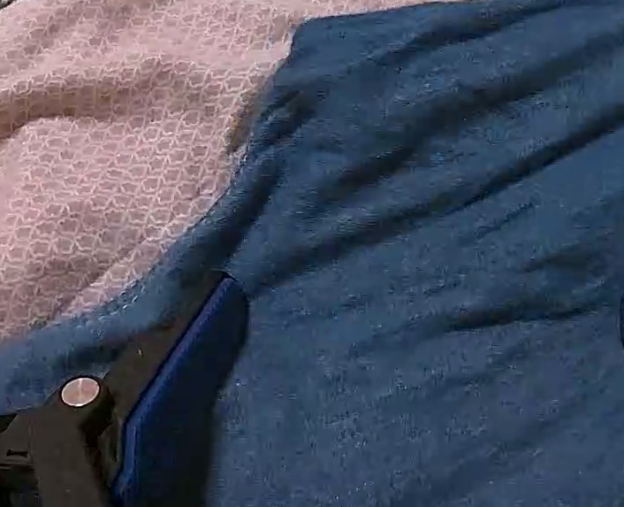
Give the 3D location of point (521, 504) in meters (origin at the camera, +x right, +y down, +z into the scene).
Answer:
(0.034, 0.047, 0.087)

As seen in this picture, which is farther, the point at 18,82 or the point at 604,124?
the point at 18,82

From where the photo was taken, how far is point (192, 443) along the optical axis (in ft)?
0.321

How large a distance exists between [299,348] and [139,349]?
1.23 inches

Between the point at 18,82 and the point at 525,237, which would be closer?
the point at 525,237

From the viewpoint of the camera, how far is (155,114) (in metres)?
0.132

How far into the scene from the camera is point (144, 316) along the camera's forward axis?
0.352 ft

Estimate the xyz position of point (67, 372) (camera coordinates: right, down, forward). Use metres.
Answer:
(-0.052, 0.027, 0.106)

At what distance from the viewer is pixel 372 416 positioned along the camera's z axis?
9.8 cm

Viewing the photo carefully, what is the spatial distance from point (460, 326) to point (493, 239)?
0.020 metres

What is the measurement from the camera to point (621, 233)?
102 millimetres

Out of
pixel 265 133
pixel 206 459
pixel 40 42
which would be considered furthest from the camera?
pixel 40 42

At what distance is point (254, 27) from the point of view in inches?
5.51

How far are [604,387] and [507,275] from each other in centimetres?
3.0

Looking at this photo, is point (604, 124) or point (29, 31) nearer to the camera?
point (604, 124)

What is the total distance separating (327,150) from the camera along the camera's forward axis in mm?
115

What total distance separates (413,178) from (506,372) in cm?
4.5

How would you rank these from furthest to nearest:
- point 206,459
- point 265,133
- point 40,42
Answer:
point 40,42 > point 265,133 > point 206,459

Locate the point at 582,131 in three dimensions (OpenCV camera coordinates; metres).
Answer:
(0.061, -0.026, 0.110)

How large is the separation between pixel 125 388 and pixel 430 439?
53 millimetres

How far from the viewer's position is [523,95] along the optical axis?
11.4 centimetres

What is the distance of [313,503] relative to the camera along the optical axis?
9.2cm

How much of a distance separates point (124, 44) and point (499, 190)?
108mm
